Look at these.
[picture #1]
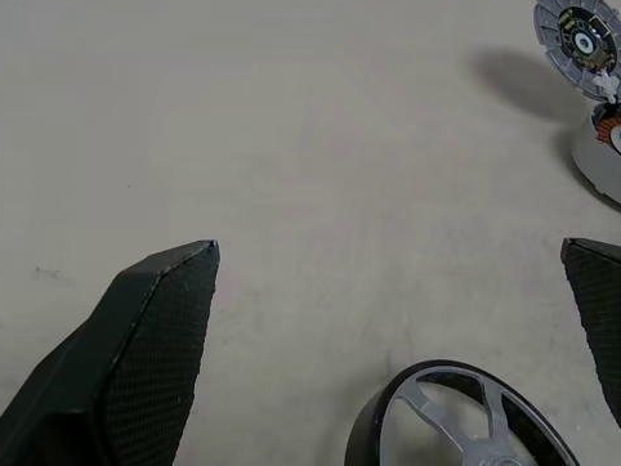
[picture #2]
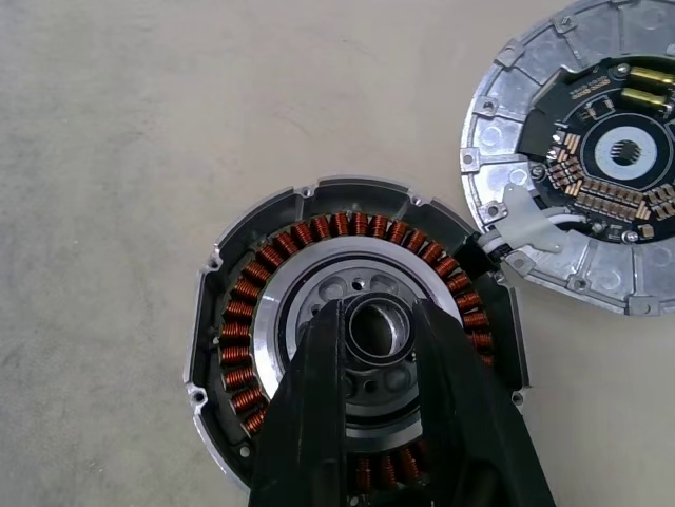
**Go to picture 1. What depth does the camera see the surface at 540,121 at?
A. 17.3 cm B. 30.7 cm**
B

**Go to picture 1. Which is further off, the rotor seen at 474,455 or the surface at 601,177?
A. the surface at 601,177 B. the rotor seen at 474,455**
A

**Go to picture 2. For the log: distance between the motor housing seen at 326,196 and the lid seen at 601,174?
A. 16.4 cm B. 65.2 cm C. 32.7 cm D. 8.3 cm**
D

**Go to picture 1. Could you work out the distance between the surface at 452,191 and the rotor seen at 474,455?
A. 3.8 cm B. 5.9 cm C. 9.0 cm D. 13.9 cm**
D

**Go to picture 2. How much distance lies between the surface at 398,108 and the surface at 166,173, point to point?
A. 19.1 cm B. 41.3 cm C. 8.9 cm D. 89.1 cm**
C

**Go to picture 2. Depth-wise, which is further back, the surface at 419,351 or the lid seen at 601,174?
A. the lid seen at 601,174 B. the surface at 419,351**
A

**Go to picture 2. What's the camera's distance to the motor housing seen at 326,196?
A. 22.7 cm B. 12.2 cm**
B

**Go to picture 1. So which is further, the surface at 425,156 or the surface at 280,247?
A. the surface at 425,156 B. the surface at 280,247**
A

